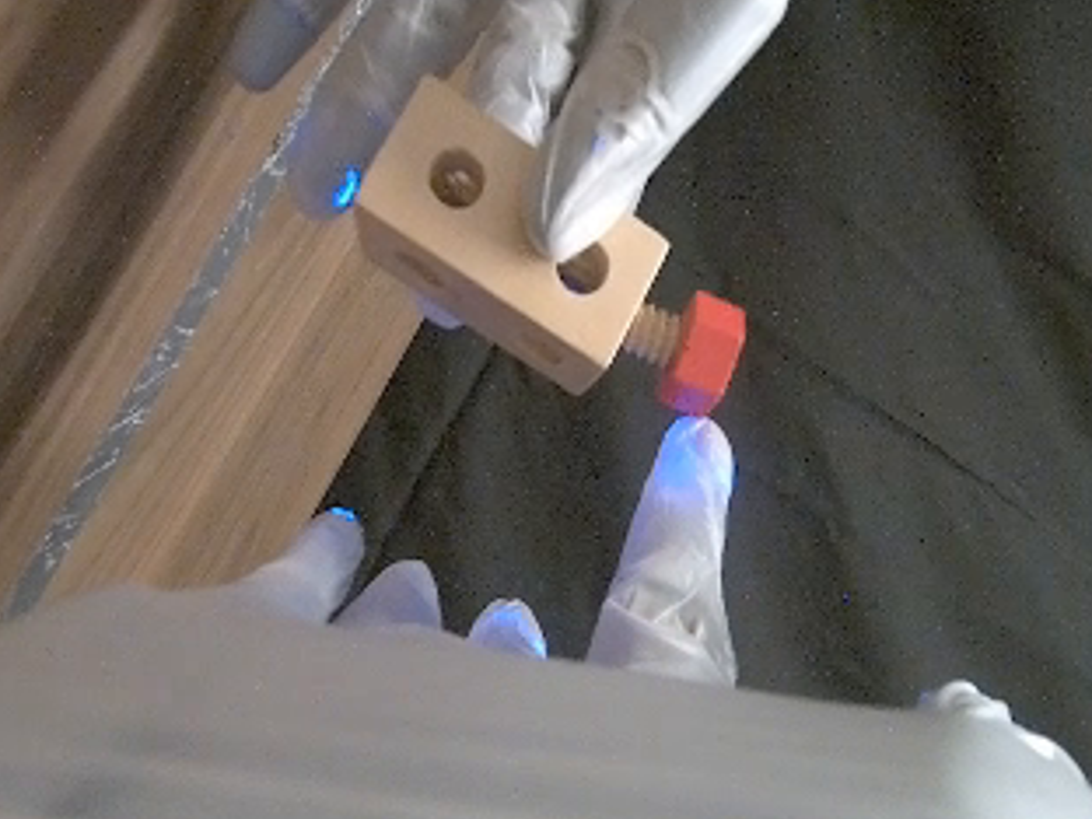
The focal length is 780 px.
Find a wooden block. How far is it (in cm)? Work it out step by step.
Location: (446, 190)
Edges: (381, 153), (628, 325)
Apparent size = √((628 - 381)² + (325 - 153)²) = 301 px
True size ≈ 5.8 cm
Distance = focal length × true size / apparent size = 780 × 5.8 / 301 = 15.0 cm
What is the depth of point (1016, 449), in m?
0.595
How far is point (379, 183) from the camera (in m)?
0.154
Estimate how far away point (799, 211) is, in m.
0.602
